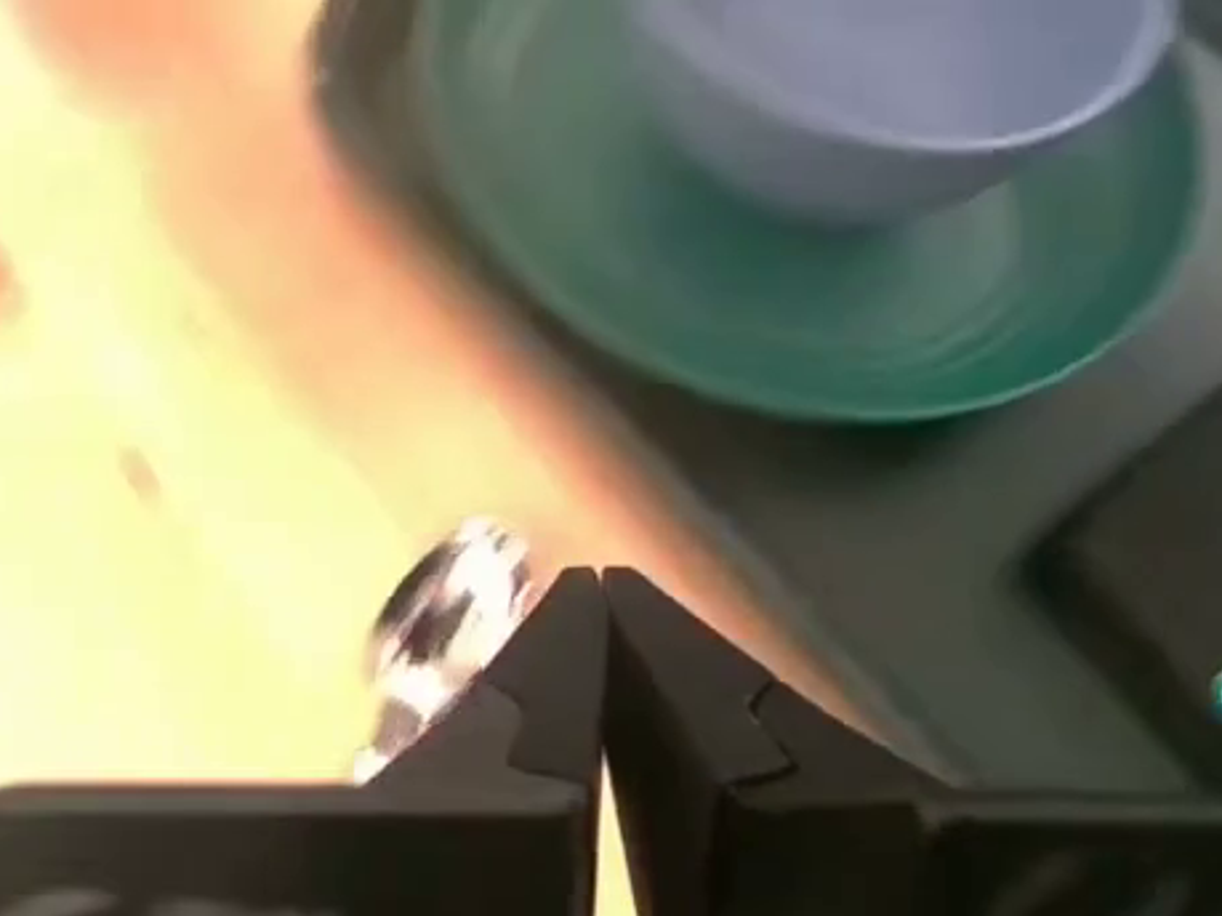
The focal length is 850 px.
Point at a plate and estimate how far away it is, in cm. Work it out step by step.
Position in the image: (901, 323)
Edge pixels: (443, 179), (1178, 263)
Size in the image = sqrt((1178 - 443)^2 + (263 - 179)^2) = 740 px
Actual size: about 22.3 cm
Distance from the camera = focal length * actual size / size in the image = 850 * 22.3 / 740 = 25.6 cm
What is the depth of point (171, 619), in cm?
23.6
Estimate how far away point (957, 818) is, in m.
0.037
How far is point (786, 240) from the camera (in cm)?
28.1
